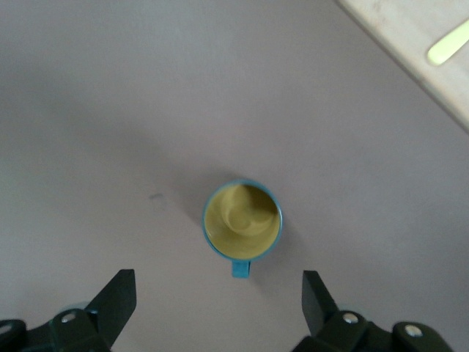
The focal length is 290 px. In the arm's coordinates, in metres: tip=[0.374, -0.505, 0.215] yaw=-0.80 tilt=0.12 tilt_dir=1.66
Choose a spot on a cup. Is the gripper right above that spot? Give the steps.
Cup: at (242, 216)
Going straight down, the gripper lands at: (245, 223)
Error right in the picture ~ -0.004 m
Error up in the picture ~ 0.009 m
Picture right, in the arm's axes = (cos(yaw), sin(yaw)) = (cos(-0.80), sin(-0.80)) = (0.697, -0.717)
Picture up, in the arm's axes = (-sin(yaw), cos(yaw)) = (0.717, 0.697)
Move = error right * picture right + error up * picture up = -0.004 * (0.697, -0.717) + 0.009 * (0.717, 0.697) = (0.004, 0.009) m
New position = tip + move = (0.374, -0.505) + (0.004, 0.009) = (0.378, -0.496) m
Distance to move = sqrt(0.004**2 + 0.009**2) = 0.010 m
Lined up (within 0.02 m)? 0.010 < 0.02, so yes
